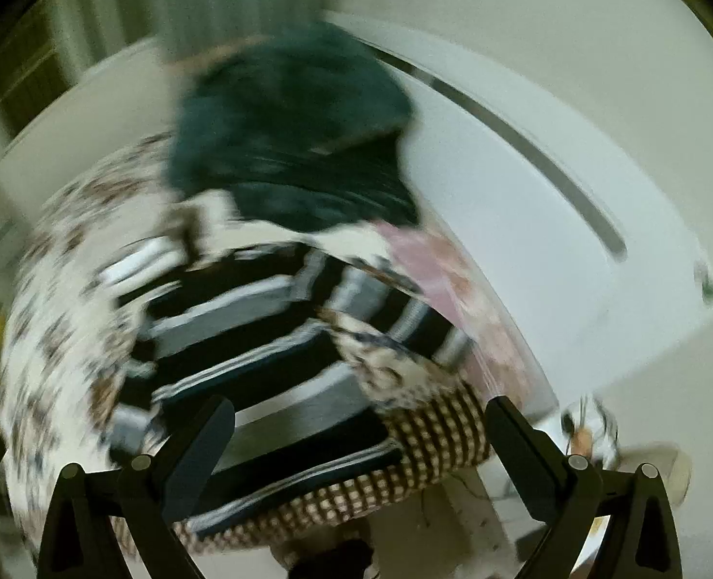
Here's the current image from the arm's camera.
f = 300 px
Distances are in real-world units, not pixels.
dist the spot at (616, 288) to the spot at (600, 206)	17 cm
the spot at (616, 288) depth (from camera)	42 cm
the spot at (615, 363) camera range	43 cm
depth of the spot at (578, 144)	44 cm
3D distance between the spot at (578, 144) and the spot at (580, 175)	7 cm
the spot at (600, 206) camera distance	43 cm
